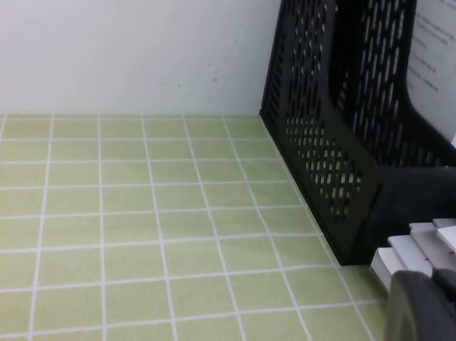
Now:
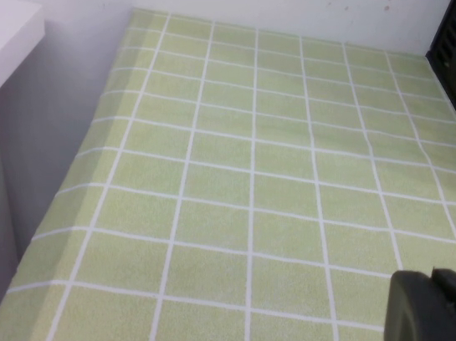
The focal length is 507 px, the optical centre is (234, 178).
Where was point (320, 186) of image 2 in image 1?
[171, 282]
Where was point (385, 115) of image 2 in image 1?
[226, 187]
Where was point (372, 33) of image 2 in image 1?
[208, 102]
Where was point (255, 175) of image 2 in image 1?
[106, 286]
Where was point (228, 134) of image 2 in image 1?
[75, 246]
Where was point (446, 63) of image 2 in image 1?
[274, 121]
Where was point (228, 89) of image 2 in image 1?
[72, 192]
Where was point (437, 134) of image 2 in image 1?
[273, 196]
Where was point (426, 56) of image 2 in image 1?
[259, 114]
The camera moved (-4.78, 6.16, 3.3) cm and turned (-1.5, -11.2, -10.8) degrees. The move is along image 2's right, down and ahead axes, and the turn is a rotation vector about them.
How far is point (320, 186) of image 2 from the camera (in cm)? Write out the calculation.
Match in image 1: (171, 282)
Lens distortion: small
Corrected for the turn = (171, 282) rotated by (1.5, 11.2, 10.8) degrees = (253, 263)
Disparity in y = 263 − 186 = 77 px
Pixels from centre = 263 − 178 = 85 px
Depth = (focal length × move down − pixels from centre × move ahead) ÷ disparity = (507 × 6.16 − 85 × 3.3) ÷ 77 = (3123.12 − 280.5) ÷ 77 = 2842.62 ÷ 77 = 36.9 cm
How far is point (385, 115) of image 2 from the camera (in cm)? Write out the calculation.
Match in image 1: (226, 187)
Lens distortion: small
Corrected for the turn = (226, 187) rotated by (1.5, 11.2, 10.8) degrees = (325, 182)
Disparity in y = 182 − 115 = 67 px
Pixels from centre = 182 − 178 = 4 px
Depth = (focal length × move down − pixels from centre × move ahead) ÷ disparity = (507 × 6.16 − 4 × 3.3) ÷ 67 = (3123.12 − 13.2) ÷ 67 = 3109.92 ÷ 67 = 46.4 cm
